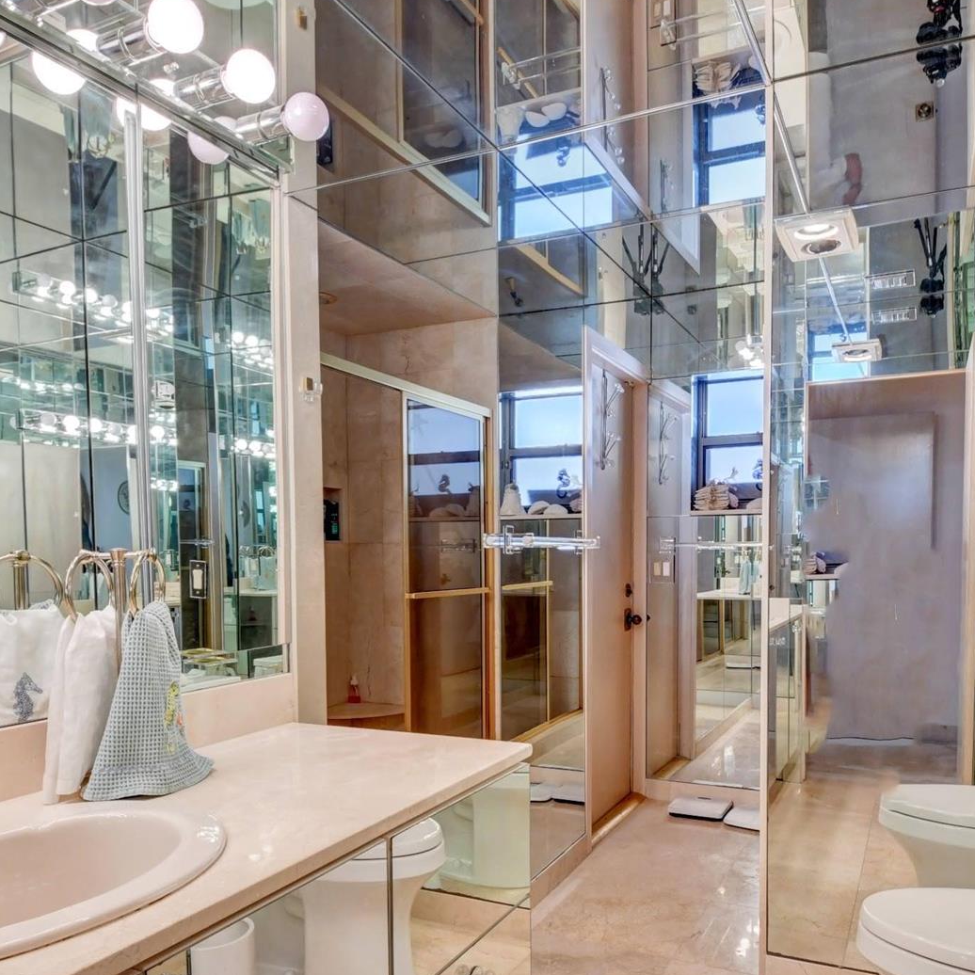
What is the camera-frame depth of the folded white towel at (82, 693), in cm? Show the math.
Edges: (92, 611), (67, 800)
Physical size across the line of sight: about 26.3 cm
Size in pixels = sqrt((92 - 67)^2 + (800 - 611)^2) = 191 px
Focal length: about 800 px
Depth = focal length * physical size / size in pixels = 800 * 26.3 / 191 = 110.2 cm
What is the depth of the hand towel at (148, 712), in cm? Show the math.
Edges: (155, 600), (154, 797)
Physical size across the line of sight: about 28.1 cm
Size in pixels = sqrt((155 - 154)^2 + (797 - 600)^2) = 197 px
Depth = focal length * physical size / size in pixels = 800 * 28.1 / 197 = 114.1 cm
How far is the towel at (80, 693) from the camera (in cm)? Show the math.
Edges: (91, 611), (68, 799)
Physical size across the line of sight: about 26.2 cm
Size in pixels = sqrt((91 - 68)^2 + (799 - 611)^2) = 189 px
Depth = focal length * physical size / size in pixels = 800 * 26.2 / 189 = 110.9 cm
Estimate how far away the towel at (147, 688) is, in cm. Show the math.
Edges: (160, 598), (110, 800)
Physical size across the line of sight: about 29.5 cm
Size in pixels = sqrt((160 - 110)^2 + (800 - 598)^2) = 208 px
Depth = focal length * physical size / size in pixels = 800 * 29.5 / 208 = 113.5 cm
